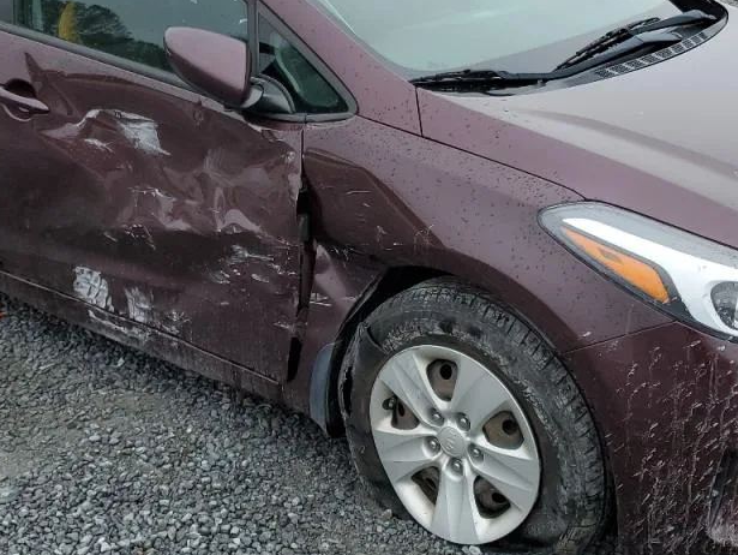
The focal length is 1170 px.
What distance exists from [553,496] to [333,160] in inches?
36.8

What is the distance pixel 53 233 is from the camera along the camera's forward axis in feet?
11.6

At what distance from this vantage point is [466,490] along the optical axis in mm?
2847

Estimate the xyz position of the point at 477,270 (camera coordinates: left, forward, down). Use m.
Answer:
(-0.24, 2.62, -0.02)

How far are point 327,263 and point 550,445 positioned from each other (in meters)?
0.71

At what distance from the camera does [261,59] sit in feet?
9.79

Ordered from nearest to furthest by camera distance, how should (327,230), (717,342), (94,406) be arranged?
(717,342), (327,230), (94,406)

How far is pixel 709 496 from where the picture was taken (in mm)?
2528

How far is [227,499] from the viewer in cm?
313

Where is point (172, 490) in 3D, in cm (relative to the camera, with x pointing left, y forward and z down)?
(53, 318, 57)

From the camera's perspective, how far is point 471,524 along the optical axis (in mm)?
2854

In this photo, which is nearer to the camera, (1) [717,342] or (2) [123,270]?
(1) [717,342]

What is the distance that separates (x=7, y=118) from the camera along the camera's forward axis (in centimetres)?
351

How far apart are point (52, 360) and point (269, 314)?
1165 mm

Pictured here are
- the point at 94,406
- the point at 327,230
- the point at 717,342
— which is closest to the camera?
the point at 717,342

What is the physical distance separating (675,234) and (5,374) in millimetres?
2307

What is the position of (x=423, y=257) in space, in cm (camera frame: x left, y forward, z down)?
(-12, 271, -5)

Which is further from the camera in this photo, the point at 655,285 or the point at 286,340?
the point at 286,340

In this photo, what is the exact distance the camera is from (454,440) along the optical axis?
2.81 metres

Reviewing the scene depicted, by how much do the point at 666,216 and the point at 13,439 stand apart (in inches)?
79.2

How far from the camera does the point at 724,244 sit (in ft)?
8.00

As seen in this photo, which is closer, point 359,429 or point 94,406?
point 359,429

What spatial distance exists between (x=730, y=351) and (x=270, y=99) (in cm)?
127
